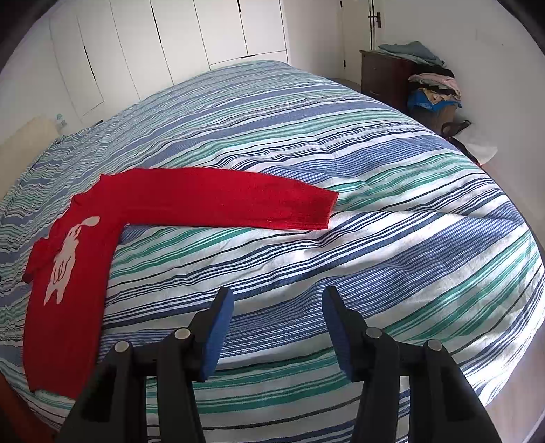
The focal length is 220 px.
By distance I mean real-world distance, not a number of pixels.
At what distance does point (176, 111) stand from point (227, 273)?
2.375 ft

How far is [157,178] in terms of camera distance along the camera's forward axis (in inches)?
14.20

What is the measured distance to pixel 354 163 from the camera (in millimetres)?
307

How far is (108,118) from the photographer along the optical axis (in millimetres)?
1129

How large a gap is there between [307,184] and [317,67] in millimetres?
2581

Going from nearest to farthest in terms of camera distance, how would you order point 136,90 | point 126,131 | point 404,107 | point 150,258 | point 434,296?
point 434,296, point 150,258, point 126,131, point 404,107, point 136,90

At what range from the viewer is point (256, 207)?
274mm

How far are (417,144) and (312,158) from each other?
0.209 m

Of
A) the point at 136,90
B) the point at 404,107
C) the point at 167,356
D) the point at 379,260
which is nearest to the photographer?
the point at 167,356

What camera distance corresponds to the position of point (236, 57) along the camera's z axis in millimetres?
1701

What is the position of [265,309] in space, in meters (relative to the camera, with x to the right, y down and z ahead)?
(-0.006, 0.081, 0.188)

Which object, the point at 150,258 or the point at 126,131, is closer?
the point at 150,258

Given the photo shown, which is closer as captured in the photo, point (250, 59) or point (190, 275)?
point (190, 275)

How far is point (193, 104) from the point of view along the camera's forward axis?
67.7 centimetres

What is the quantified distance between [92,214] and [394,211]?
557 mm

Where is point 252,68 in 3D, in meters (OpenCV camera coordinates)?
(-0.121, -0.906, 1.038)

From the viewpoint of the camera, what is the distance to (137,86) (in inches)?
61.37

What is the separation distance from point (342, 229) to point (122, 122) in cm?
126.4

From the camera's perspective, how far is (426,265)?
176mm

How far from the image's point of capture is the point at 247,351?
15.7 centimetres

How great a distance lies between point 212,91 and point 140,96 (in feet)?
5.316

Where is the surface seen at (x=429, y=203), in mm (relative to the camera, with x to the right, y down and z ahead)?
(208, -28, 231)

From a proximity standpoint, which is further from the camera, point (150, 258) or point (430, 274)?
point (150, 258)
